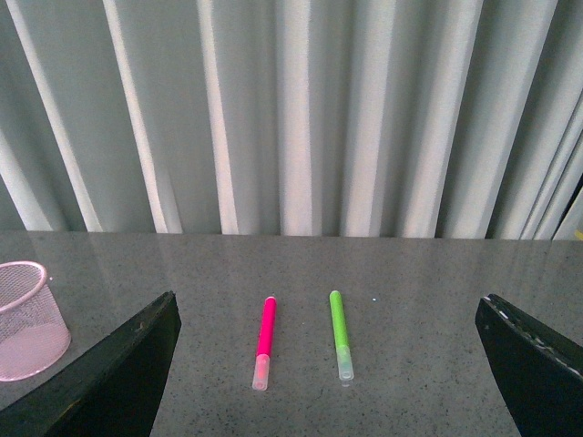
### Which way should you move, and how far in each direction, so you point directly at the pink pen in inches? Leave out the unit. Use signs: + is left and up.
(1.5, -10.3)

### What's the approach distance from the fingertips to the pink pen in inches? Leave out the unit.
9.1

